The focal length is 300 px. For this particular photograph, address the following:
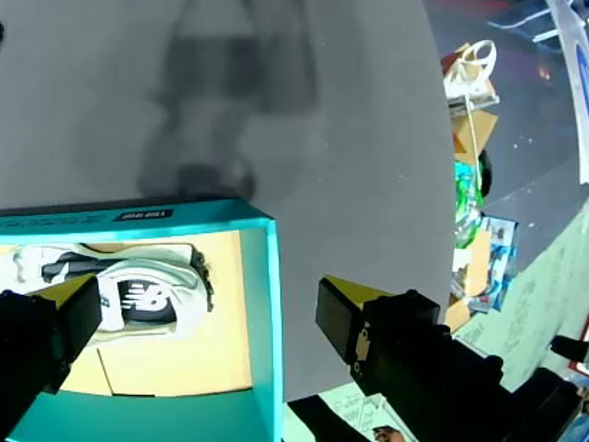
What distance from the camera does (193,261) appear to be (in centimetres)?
34.2

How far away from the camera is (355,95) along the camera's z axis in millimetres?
393

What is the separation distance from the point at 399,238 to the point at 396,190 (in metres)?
0.073

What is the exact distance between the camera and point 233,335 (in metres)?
0.387

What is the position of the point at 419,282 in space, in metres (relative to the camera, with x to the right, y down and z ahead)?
(0.222, 0.112, 0.493)

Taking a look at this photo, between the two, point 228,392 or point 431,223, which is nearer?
point 228,392

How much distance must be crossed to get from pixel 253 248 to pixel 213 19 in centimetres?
28.5

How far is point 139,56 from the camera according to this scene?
290 mm

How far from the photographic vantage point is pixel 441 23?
1377 mm

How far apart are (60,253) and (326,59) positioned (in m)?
0.412

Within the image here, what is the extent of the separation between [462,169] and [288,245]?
35.69 inches

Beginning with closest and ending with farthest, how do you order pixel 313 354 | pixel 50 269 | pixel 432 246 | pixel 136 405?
pixel 50 269 → pixel 136 405 → pixel 313 354 → pixel 432 246

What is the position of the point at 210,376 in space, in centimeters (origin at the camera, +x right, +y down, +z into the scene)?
(-10.6, 23.0, 38.7)

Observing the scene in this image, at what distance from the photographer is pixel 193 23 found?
0.304 metres

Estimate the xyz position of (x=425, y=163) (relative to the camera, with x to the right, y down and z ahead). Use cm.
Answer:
(21.7, -8.2, 45.5)

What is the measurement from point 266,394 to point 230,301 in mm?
131

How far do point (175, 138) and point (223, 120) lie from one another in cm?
6.2

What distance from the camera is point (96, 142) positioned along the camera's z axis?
29.2 cm

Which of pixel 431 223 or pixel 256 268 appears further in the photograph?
pixel 431 223

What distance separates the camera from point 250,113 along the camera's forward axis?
34.9 cm

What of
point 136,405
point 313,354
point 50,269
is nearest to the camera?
point 50,269

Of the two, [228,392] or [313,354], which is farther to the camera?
[313,354]

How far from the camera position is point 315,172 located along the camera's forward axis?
0.390 m
